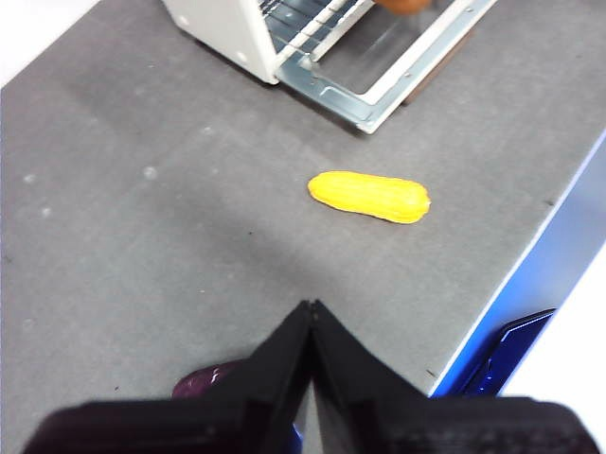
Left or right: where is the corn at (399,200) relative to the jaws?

Right.

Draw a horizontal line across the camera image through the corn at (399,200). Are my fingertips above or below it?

Below.

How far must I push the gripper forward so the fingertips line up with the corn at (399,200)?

Around 319 millimeters.

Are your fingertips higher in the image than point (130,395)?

Yes.

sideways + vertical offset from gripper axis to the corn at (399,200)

Right 90 millimeters and down 58 millimeters.

